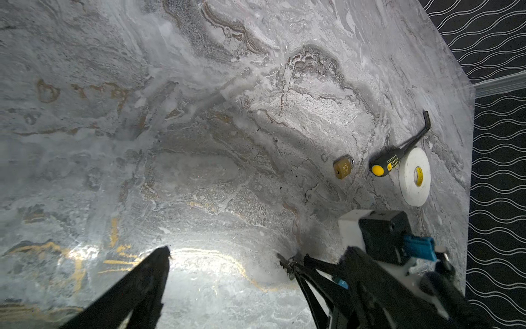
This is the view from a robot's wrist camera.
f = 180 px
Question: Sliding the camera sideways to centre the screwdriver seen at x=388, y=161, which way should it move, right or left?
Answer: right

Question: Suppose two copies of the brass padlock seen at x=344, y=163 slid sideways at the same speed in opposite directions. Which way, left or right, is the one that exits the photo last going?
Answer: left

